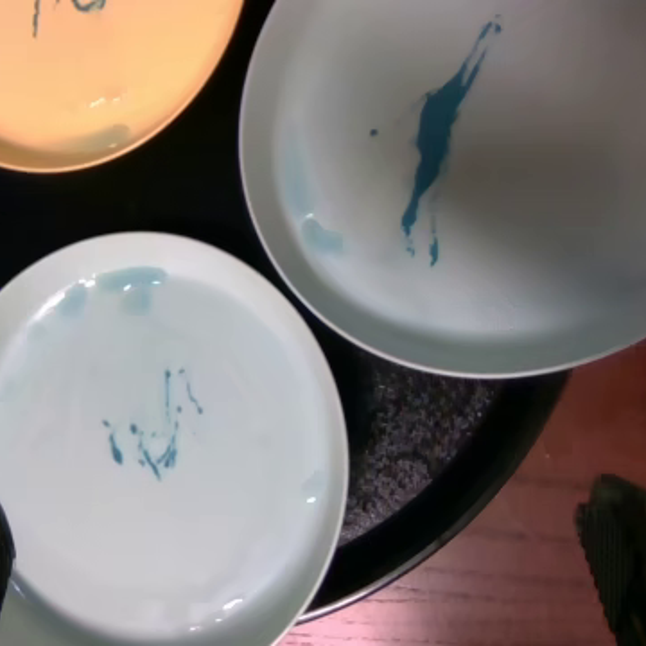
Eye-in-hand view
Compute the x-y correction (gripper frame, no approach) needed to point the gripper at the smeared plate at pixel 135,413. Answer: Shift 63 millimetres to the left and 69 millimetres down.
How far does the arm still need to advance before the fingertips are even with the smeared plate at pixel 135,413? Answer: Around 139 millimetres forward.
